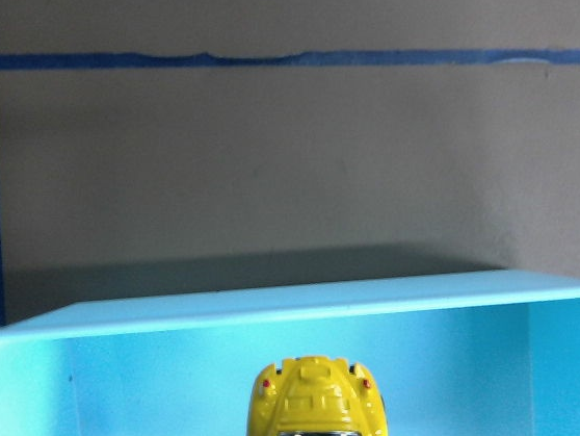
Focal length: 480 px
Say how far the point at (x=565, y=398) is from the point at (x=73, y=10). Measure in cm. 38
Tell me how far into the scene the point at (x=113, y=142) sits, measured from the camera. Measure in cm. 29
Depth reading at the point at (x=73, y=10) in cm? 29
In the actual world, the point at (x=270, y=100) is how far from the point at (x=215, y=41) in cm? 5
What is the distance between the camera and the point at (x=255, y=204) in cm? 30
